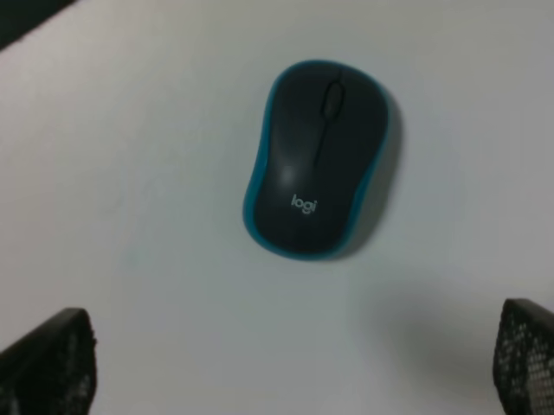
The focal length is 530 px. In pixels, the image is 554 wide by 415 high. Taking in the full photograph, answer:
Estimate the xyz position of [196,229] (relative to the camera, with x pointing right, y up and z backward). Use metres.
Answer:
(-0.043, -0.011, -0.274)

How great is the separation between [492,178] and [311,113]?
10.1 cm

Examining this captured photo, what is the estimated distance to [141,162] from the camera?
0.890ft

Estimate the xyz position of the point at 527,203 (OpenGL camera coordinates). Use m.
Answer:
(0.124, 0.002, -0.266)

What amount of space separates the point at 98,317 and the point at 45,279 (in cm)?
3.4

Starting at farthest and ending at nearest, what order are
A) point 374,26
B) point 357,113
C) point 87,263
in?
point 87,263
point 374,26
point 357,113

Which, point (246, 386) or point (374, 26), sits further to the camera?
point (246, 386)

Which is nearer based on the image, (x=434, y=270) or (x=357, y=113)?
(x=357, y=113)

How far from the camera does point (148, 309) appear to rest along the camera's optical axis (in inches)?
11.06

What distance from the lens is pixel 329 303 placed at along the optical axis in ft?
0.906

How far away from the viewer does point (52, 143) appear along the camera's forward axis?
0.272m

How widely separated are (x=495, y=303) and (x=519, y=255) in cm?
2.8

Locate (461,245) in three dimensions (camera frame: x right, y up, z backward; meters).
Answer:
(0.093, -0.019, -0.269)

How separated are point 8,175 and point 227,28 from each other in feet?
0.445

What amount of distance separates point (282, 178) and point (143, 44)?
10.4 cm

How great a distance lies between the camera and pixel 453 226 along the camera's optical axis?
0.880 feet

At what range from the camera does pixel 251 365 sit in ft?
0.927

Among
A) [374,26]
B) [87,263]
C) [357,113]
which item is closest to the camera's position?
[357,113]

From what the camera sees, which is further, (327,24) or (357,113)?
(327,24)

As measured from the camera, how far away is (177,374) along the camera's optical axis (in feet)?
0.935

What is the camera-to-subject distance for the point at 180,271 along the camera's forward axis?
27.7 centimetres

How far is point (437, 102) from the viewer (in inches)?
10.30

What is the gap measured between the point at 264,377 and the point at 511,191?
0.159m
